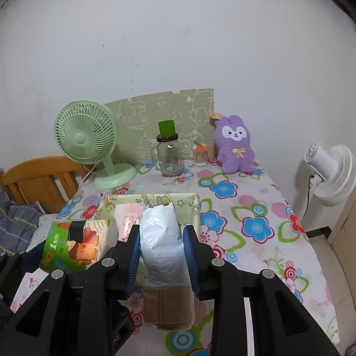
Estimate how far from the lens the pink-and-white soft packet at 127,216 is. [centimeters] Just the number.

31.3

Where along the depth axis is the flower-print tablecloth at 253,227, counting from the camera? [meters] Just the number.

0.347

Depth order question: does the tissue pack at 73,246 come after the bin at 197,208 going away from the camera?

No.

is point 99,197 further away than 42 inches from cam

No.

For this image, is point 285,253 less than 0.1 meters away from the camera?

No.

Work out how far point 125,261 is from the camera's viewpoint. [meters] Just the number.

0.075

